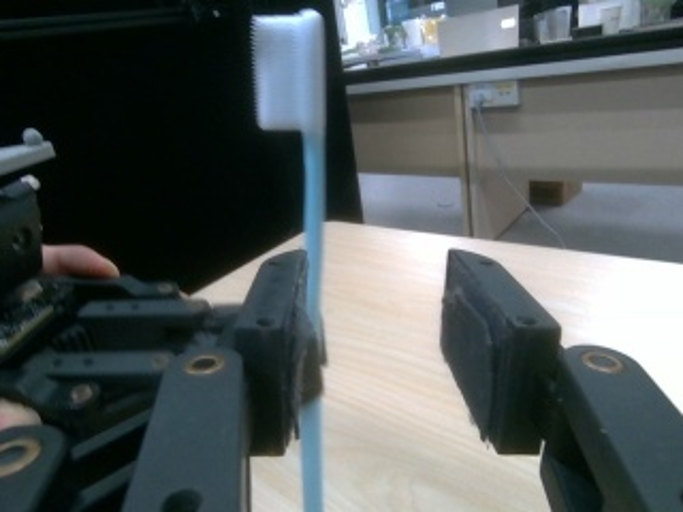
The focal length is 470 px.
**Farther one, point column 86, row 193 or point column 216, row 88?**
point column 216, row 88

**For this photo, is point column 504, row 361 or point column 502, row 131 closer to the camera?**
point column 504, row 361

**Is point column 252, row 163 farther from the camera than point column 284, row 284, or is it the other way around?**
point column 252, row 163

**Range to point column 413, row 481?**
28.1 cm

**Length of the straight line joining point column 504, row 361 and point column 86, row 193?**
131.9 cm

